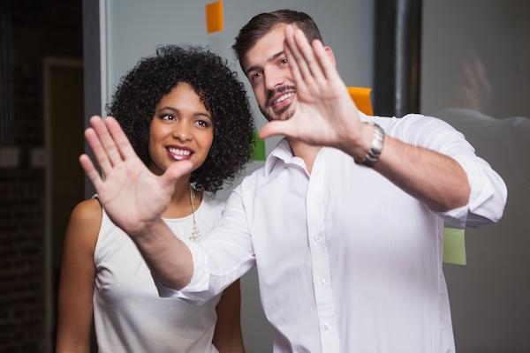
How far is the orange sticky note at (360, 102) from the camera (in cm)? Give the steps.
Endpoints: (367, 87), (367, 115)
Physical span ≈ 8.9 cm
Apparent span = 115 - 87 = 28 px
Focal length ≈ 630 px
Depth = focal length · physical span / apparent span = 630 · 8.9 / 28 = 200.2 cm
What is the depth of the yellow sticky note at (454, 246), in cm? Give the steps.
Endpoints: (454, 228), (454, 264)
Physical span ≈ 11.0 cm
Apparent span = 264 - 228 = 36 px
Depth = focal length · physical span / apparent span = 630 · 11.0 / 36 = 192.5 cm
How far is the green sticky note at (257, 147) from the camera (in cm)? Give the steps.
Endpoints: (257, 131), (254, 160)
Physical span ≈ 10.1 cm
Apparent span = √((257 - 254)² + (160 - 131)²) = 29 px
Depth = focal length · physical span / apparent span = 630 · 10.1 / 29 = 219.4 cm
